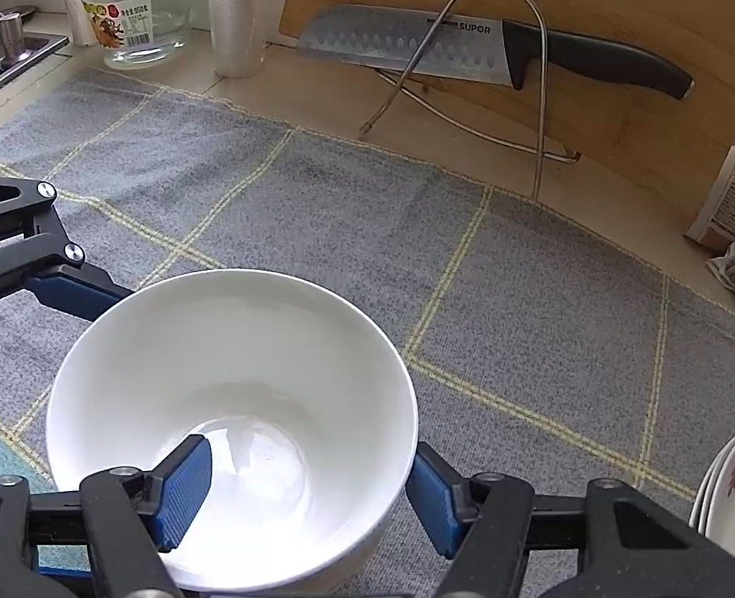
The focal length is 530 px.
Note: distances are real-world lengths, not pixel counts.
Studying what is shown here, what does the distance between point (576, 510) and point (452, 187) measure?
0.310 metres

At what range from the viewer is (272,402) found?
173mm

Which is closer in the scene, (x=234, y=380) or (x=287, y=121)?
(x=234, y=380)

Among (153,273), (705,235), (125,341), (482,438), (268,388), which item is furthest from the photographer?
(705,235)

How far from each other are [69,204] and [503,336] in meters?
0.302

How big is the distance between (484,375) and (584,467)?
0.075m

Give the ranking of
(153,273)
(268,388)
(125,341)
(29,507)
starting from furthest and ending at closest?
(153,273)
(268,388)
(125,341)
(29,507)

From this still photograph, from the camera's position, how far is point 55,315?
278 millimetres

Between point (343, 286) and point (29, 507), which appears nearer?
point (29, 507)

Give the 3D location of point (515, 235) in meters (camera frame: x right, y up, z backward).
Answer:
(0.102, 0.044, -0.355)

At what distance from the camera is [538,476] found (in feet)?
0.821

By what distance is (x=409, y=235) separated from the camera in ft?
1.121

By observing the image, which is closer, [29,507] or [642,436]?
[29,507]

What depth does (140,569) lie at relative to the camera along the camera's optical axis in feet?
0.192

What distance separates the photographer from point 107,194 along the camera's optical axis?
1.099ft

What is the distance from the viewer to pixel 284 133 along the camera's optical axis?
0.386 metres

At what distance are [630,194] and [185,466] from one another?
0.415 m

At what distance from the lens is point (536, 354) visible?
0.296 m

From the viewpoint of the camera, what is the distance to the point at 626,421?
0.274 m

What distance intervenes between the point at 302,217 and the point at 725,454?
11.47 inches

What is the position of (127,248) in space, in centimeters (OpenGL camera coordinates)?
(-15.0, 3.4, -31.2)

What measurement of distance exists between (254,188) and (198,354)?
8.44 inches

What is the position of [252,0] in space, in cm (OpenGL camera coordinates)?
(-9.3, 26.3, -40.8)
